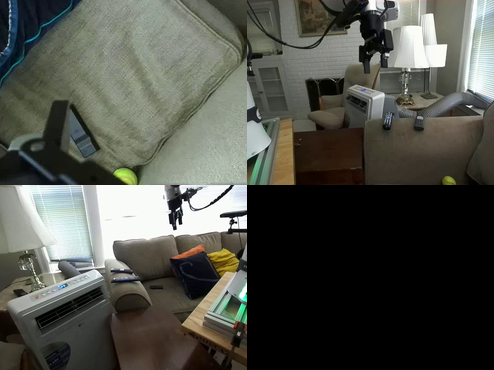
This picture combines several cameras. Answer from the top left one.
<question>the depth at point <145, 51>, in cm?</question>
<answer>~77.1 cm</answer>
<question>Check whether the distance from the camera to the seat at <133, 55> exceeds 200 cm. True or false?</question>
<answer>false</answer>
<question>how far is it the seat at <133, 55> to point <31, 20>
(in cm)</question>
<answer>~24.6 cm</answer>
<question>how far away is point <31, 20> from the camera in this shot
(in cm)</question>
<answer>~65.4 cm</answer>
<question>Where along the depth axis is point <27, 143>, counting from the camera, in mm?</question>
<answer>~116 mm</answer>
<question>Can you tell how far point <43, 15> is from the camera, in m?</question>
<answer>~0.675 m</answer>
